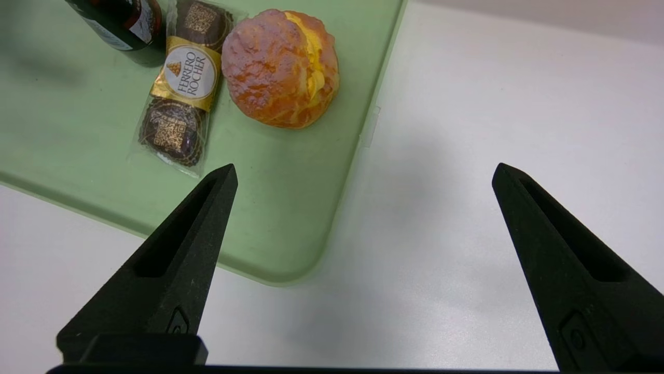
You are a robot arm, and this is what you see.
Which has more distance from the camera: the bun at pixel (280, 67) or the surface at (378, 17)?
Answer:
surface at (378, 17)
